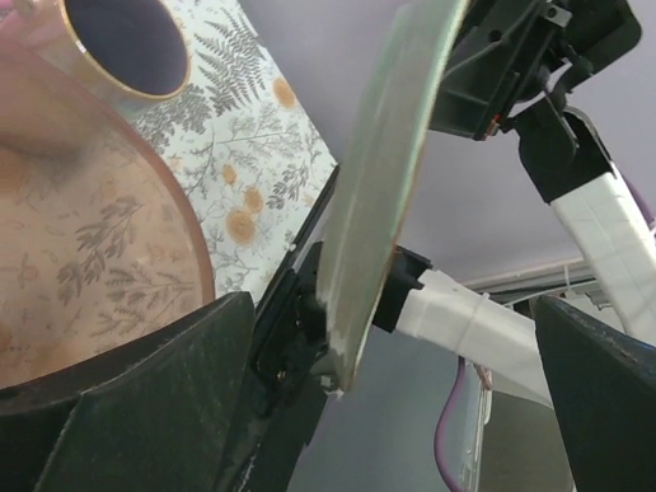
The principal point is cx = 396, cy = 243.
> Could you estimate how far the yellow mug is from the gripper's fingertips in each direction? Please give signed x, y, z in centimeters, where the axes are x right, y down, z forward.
[-20.1, -16.6, 18.0]
